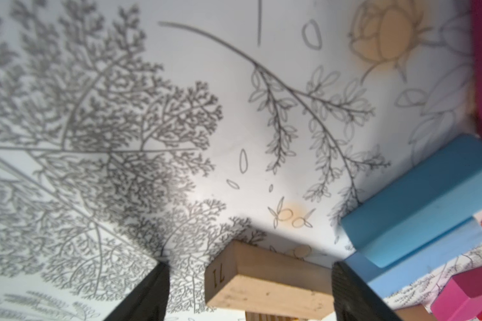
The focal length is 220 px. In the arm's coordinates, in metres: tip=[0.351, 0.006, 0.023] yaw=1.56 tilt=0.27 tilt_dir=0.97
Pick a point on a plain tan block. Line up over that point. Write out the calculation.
Plain tan block: pixel (256, 280)
Going straight down, the gripper lands at: (247, 271)
Gap right in the image ≈ 0.002 m
Gap up in the image ≈ 0.006 m (measured parallel to the ground, though from here the point appears below the landing spot)
Image right, in the arm's axes = (cos(yaw), sin(yaw)) = (cos(1.56), sin(1.56)) = (0.011, 1.000)
Image up, in the arm's axes = (-sin(yaw), cos(yaw)) = (-1.000, 0.011)
Move = gap right × image right + gap up × image up = 0.002 × (0.011, 1.000) + 0.006 × (-1.000, 0.011) = (-0.006, 0.002) m
Target = tip + move = (0.351, 0.006) + (-0.006, 0.002) = (0.345, 0.008) m
Length of the move = √((-0.006)² + 0.002²) = 0.006 m
Lined up to begin with (within 0.02 m)? 0.006 < 0.02, so yes
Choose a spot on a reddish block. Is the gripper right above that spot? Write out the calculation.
Reddish block: pixel (471, 290)
Going straight down, the gripper lands at: (247, 271)
Gap right in the image ≈ 0.160 m
Gap up in the image ≈ -0.070 m
Image right, in the arm's axes = (cos(yaw), sin(yaw)) = (cos(1.56), sin(1.56)) = (0.011, 1.000)
Image up, in the arm's axes = (-sin(yaw), cos(yaw)) = (-1.000, 0.011)
Move = gap right × image right + gap up × image up = 0.160 × (0.011, 1.000) + (-0.070) × (-1.000, 0.011) = (0.072, 0.159) m
Target = tip + move = (0.351, 0.006) + (0.072, 0.159) = (0.423, 0.165) m
Length of the move = √(0.072² + 0.159²) = 0.175 m
Lined up (within 0.02 m)? 0.175 ≥ 0.02, so no
